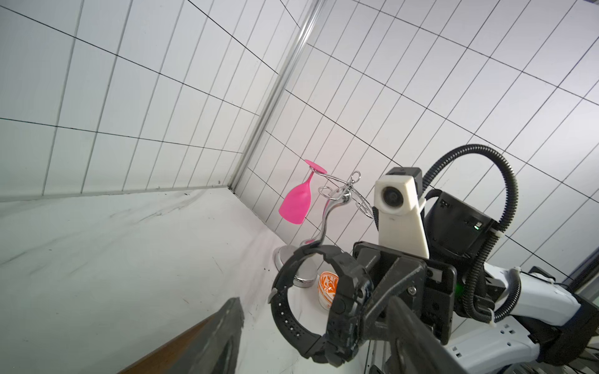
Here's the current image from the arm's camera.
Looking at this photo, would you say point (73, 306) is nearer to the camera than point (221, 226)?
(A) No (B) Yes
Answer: B
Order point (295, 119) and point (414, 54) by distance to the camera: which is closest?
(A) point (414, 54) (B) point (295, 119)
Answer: A
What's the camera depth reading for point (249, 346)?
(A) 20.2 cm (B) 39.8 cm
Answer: B
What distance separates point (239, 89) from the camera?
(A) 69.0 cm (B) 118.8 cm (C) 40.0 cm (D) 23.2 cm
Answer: A
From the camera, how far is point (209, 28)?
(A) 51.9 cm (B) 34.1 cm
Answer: A
